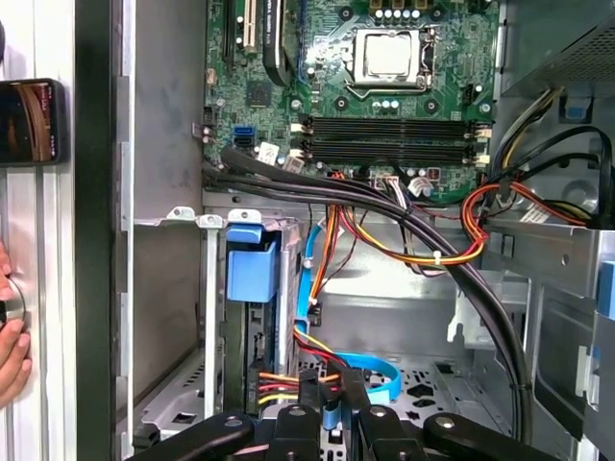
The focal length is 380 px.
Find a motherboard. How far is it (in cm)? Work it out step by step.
Pixel: (370, 90)
Edges: (205, 90), (492, 101)
Span in the image = √((492 − 205)² + (101 − 90)²) = 287 px
Physical span ≈ 24.4 cm
Depth = focal length × physical span / span in the image = 380 × 24.4 / 287 = 32.3 cm
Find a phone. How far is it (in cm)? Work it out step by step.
Pixel: (33, 105)
Edges: (34, 80), (34, 164)
Span in the image = 164 − 80 = 84 px
Physical span ≈ 7.8 cm
Depth = focal length × physical span / span in the image = 380 × 7.8 / 84 = 35.3 cm
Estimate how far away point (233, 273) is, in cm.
19.6
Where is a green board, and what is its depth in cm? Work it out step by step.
Pixel: (464, 50)
Edges: (209, 80), (493, 80)
Span in the image = 493 − 209 = 284 px
Physical span ≈ 23.9 cm
Depth = focal length × physical span / span in the image = 380 × 23.9 / 284 = 32.0 cm
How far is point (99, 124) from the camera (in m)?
0.18
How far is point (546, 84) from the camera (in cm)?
28.5
